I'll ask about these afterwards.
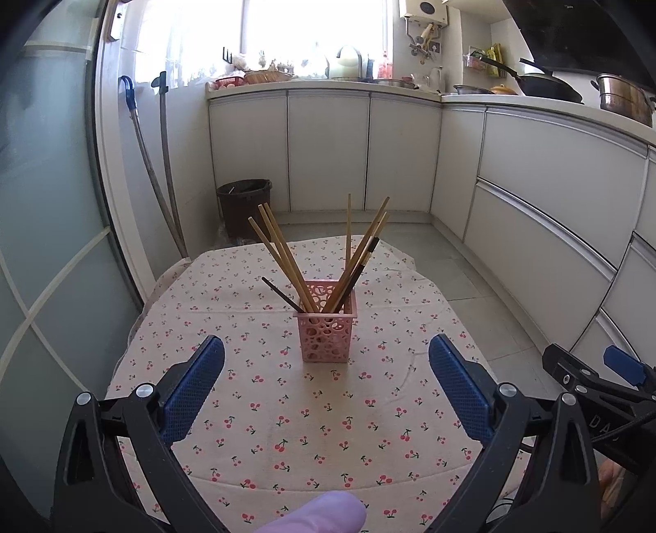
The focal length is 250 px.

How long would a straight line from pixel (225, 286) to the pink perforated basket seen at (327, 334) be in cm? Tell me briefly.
About 28.4 centimeters apart.

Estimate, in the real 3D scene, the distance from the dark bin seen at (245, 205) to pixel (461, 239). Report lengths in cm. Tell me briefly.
Somewhere around 101.3 centimeters.

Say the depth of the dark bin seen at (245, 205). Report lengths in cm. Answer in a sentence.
That's 102.0 centimeters.

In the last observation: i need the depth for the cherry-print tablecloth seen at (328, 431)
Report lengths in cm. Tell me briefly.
Approximately 26.8 centimeters.

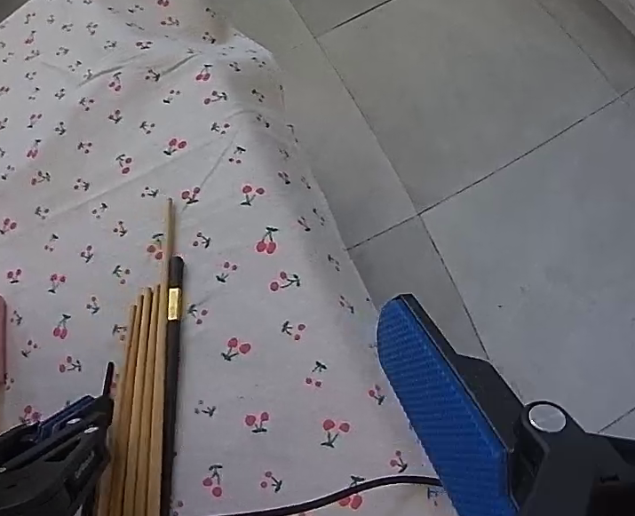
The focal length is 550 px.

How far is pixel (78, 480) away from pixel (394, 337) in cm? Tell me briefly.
17.0 centimeters

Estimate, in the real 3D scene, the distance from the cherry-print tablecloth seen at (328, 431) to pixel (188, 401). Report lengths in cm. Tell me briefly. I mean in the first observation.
Roughly 25.5 centimeters in a straight line.

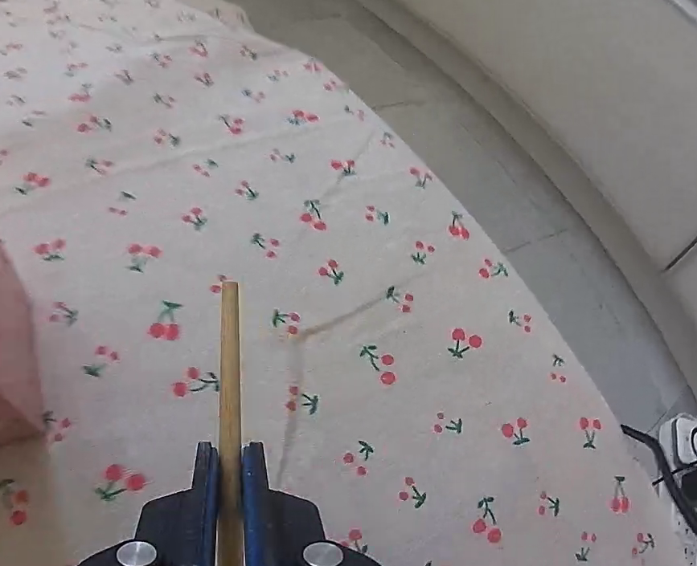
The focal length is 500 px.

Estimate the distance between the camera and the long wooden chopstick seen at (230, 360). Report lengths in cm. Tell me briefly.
Depth: 13.2 centimeters.

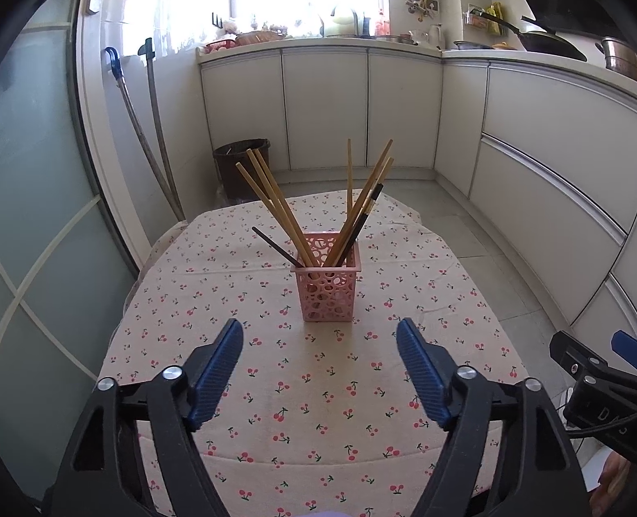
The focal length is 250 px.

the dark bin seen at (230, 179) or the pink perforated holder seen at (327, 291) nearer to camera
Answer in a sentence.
It looks like the pink perforated holder is nearer.

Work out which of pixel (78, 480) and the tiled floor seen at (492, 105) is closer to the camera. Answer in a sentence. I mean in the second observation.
I'd say pixel (78, 480).

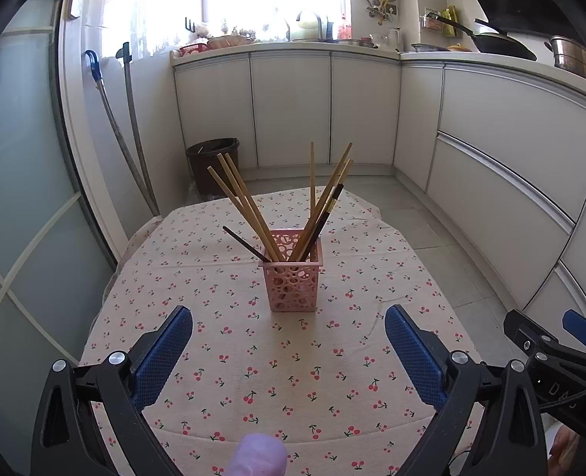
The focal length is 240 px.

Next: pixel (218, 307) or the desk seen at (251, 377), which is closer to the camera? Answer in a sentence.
The desk seen at (251, 377) is nearer.

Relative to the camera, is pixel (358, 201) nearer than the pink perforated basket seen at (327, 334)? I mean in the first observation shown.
No.

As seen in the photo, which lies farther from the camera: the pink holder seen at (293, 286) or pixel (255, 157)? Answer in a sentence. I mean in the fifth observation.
I'd go with pixel (255, 157).

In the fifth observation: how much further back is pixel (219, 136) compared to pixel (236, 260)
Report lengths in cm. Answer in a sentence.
Pixel (219, 136) sits 73.5 centimeters further back.

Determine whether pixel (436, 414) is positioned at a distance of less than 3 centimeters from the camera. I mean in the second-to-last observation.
No.

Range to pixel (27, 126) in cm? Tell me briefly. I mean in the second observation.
Around 40.8 centimeters.

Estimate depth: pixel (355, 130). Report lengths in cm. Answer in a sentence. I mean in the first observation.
That's 114.1 centimeters.

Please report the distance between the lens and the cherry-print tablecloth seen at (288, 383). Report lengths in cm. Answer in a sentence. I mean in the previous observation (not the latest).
The cherry-print tablecloth seen at (288, 383) sits about 27.5 centimeters away.

